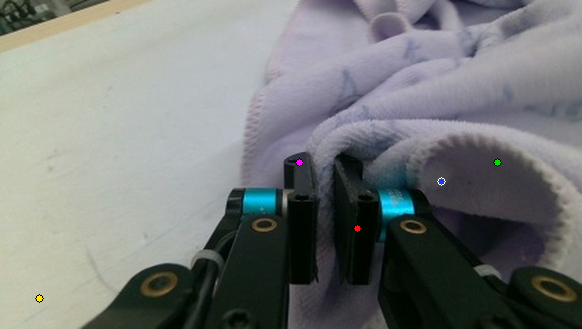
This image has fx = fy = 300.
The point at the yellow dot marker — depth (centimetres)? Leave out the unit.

11.9

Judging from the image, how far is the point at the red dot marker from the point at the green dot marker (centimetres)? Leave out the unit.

4.0

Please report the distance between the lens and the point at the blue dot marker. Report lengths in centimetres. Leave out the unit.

8.5

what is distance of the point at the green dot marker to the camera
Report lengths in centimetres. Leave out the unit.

7.6

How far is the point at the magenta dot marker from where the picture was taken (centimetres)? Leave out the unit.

9.7

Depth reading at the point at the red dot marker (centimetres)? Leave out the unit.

7.7

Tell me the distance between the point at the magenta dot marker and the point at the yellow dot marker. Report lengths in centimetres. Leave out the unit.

11.9

